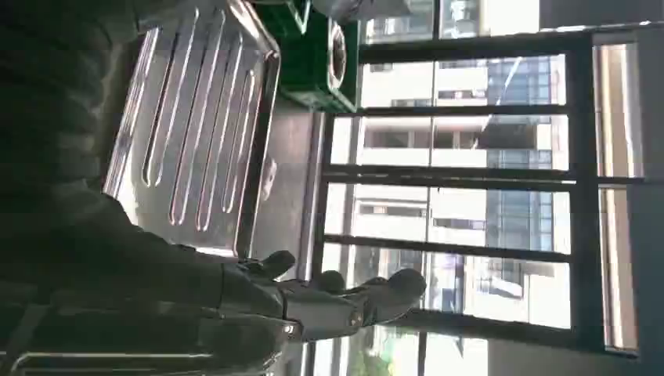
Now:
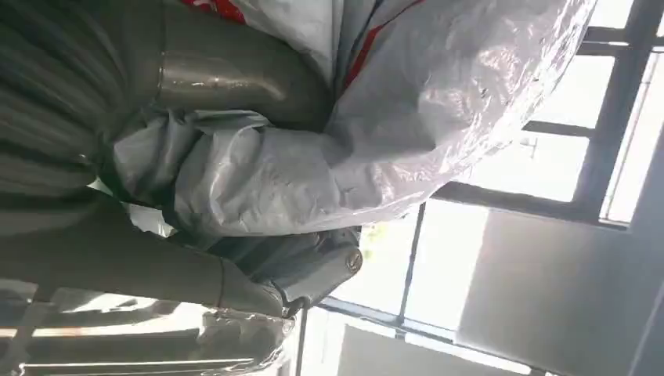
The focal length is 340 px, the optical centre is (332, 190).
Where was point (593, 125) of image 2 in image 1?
[569, 253]
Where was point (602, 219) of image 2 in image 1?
[608, 347]
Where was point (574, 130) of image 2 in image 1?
[551, 257]
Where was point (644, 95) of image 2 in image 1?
[606, 226]
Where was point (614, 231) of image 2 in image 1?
[624, 359]
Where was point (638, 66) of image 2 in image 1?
[593, 202]
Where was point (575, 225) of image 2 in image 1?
[583, 352]
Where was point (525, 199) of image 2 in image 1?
[521, 327]
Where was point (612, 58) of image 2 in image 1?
[570, 195]
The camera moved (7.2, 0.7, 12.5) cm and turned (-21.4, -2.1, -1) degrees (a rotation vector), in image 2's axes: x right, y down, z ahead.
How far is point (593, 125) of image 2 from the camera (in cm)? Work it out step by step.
In image 1: (569, 253)
Lens distortion: small
With the camera's turn undone = (569, 253) rotated by (21.4, 2.1, 1) degrees = (588, 129)
Disparity in x = 588 − 593 = -5 px, too small to triangulate
Depth ≈ 196.0 cm
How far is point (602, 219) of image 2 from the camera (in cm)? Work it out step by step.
In image 1: (608, 347)
Lens distortion: small
With the camera's turn undone = (608, 347) rotated by (21.4, 2.1, 1) degrees = (600, 217)
Disparity in x = 600 − 602 = -2 px, too small to triangulate
Depth ≈ 205.1 cm
